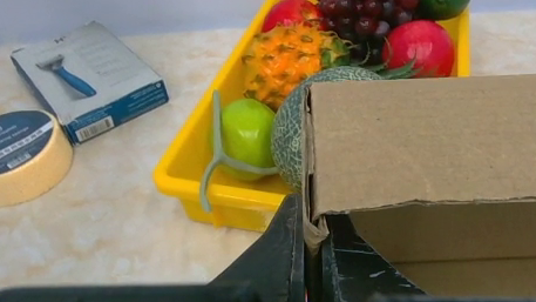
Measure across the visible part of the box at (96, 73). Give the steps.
Real size: about 11.5 cm
Edges: (40, 100), (135, 55)
Size in pixels = sqrt((135 - 40)^2 + (100 - 55)^2) = 105 px
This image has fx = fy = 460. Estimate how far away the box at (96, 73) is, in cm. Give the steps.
Distance from the camera = focal length * real size / size in pixels = 460 * 11.5 / 105 = 50.4 cm
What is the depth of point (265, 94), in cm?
43.2
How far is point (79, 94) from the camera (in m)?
0.496
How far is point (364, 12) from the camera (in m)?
0.490
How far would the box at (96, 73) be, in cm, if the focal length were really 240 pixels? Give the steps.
Distance from the camera = focal length * real size / size in pixels = 240 * 11.5 / 105 = 26.3 cm
